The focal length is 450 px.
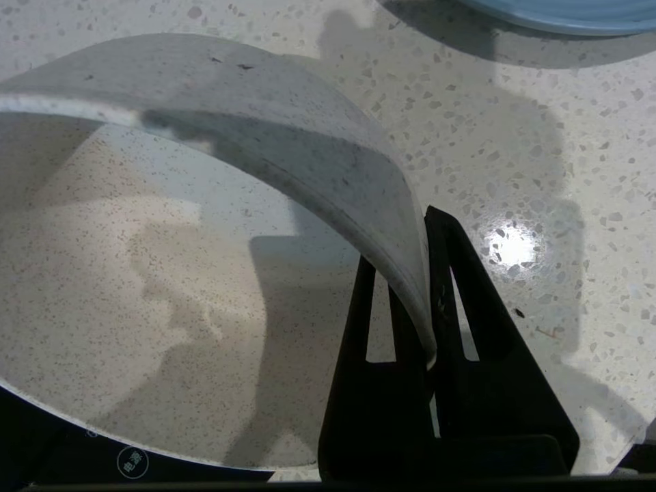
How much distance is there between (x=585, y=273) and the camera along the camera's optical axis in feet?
0.527

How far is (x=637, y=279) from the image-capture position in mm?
157

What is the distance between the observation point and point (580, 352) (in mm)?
160

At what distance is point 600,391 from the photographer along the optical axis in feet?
0.519

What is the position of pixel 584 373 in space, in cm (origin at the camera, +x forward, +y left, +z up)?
(15.9, -9.8, -4.9)

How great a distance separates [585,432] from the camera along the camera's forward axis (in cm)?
15.9

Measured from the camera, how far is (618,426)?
0.157m

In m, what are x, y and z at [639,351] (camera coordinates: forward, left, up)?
(0.156, -0.118, -0.040)

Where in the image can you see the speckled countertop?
(616, 170)

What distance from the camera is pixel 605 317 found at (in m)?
0.159

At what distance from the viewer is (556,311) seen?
0.532 feet

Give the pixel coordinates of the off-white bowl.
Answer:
(139,272)
